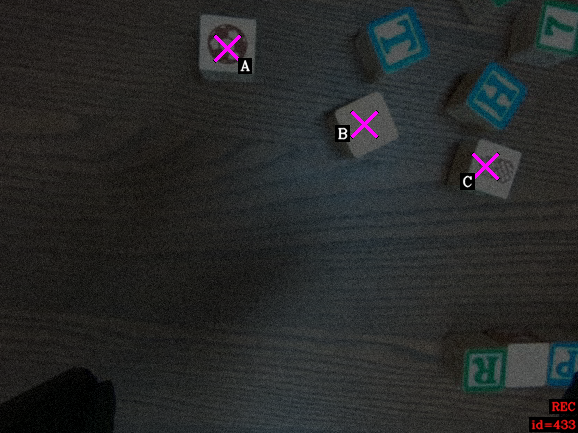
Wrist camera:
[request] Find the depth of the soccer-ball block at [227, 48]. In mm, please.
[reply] 248 mm
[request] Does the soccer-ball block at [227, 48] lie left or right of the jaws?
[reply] Left
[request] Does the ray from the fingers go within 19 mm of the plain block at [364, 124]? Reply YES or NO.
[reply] NO
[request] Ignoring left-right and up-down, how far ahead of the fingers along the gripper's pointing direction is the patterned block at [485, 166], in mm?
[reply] 199 mm
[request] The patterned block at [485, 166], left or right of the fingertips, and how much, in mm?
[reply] Right by 102 mm
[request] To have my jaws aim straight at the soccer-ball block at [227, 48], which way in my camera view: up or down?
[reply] Up
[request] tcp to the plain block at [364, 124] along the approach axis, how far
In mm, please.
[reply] 195 mm
